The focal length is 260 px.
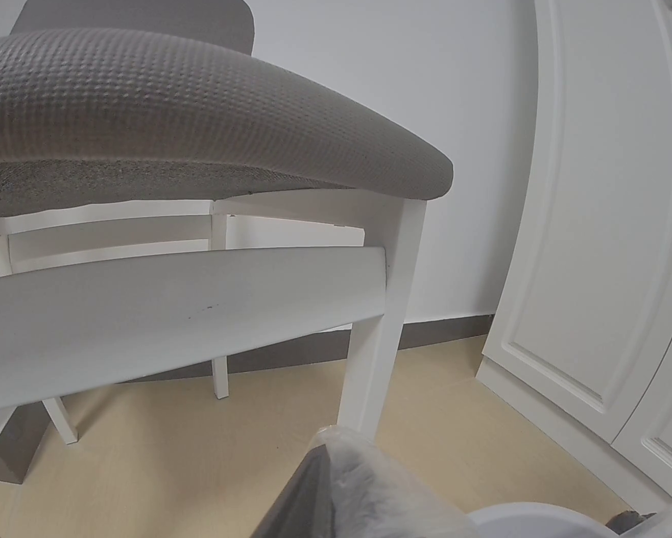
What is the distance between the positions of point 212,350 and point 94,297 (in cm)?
4.5

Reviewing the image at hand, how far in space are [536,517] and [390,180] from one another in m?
0.24

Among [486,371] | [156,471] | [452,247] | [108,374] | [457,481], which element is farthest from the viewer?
[452,247]

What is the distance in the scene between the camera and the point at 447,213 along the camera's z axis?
2.417ft

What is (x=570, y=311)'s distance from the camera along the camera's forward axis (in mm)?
444

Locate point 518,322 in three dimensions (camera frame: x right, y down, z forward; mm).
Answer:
(448, 117, 560)

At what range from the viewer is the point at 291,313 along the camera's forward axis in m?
0.11

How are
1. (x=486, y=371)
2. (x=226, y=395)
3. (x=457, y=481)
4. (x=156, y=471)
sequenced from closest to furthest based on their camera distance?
(x=156, y=471) < (x=457, y=481) < (x=226, y=395) < (x=486, y=371)

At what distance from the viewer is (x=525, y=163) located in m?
0.82

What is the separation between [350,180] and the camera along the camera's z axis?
89 mm

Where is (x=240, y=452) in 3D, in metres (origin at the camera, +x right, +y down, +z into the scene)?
(-0.166, 0.309, 0.369)

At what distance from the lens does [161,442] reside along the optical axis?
0.35 metres

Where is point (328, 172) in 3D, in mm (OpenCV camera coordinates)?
(-2, -30, 81)

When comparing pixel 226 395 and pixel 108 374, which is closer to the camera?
pixel 108 374

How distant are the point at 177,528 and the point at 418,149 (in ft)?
1.56

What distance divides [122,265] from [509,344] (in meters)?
0.74

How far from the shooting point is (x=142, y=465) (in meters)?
0.29

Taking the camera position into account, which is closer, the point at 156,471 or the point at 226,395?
the point at 156,471

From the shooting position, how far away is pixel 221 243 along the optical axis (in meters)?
0.42

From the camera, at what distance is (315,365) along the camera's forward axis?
2.194ft

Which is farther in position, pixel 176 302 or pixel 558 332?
pixel 558 332

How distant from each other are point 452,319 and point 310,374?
54.1 cm

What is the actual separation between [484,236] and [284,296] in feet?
2.94
